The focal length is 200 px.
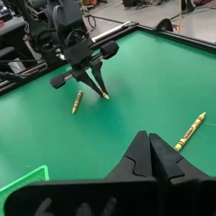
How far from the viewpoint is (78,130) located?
44.0 cm

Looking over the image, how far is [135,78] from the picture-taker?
0.524m

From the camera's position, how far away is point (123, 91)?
0.496 metres

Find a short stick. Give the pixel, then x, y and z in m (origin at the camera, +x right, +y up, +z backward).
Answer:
[76,101], at (-0.079, 0.016, -0.525)

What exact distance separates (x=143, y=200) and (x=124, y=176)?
0.026m

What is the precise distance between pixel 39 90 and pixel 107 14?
4.531 meters

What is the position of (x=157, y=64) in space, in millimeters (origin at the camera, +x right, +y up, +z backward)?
(143, 123, -541)

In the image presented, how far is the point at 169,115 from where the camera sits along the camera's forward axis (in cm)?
36.8

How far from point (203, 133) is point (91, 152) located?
20.5 centimetres

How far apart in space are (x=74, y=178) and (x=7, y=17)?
147.0 cm

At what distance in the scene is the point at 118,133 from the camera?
38.3 cm

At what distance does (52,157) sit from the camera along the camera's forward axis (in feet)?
1.316

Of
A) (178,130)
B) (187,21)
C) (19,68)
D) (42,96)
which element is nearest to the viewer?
(178,130)

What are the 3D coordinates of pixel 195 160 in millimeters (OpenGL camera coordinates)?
(129, -78, -274)

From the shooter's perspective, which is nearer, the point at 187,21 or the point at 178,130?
the point at 178,130

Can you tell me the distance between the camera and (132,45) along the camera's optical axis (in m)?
0.717

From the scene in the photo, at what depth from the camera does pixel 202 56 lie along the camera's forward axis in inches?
19.30
